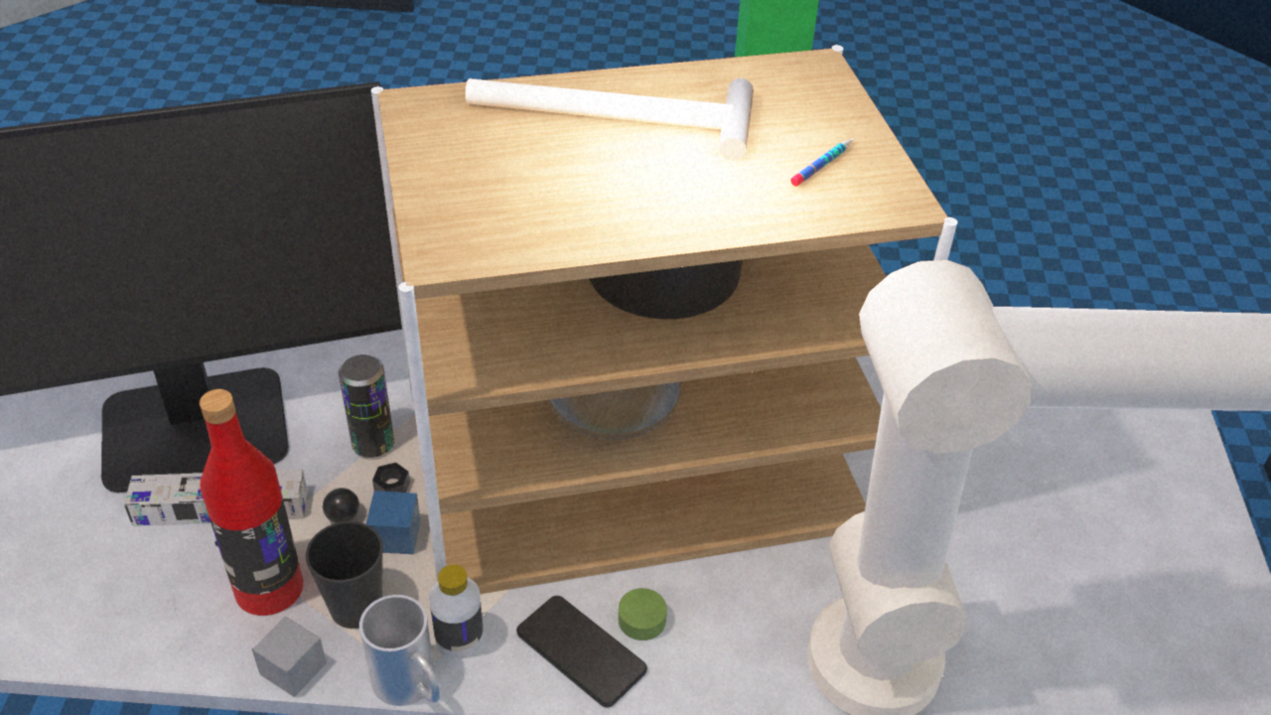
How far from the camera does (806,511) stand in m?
1.504

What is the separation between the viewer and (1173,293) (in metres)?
3.248

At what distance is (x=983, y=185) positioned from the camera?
3.564m

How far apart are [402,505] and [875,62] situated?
2994mm

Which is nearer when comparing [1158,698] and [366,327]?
[1158,698]

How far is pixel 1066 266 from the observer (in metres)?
3.313

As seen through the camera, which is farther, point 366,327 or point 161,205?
point 366,327

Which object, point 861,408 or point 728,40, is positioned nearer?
point 861,408

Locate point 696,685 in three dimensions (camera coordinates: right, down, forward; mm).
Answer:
(65, 350, 1348)

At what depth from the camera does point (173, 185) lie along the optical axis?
4.399 ft

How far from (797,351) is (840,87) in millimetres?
298

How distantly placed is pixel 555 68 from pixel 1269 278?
212.6 cm

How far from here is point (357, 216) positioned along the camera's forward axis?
1.435 meters

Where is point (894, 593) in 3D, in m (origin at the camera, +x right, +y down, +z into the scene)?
(0.247, 0.225, 1.208)

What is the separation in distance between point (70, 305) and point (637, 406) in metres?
0.641

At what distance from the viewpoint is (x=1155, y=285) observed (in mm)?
3269

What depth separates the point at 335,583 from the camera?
1308mm
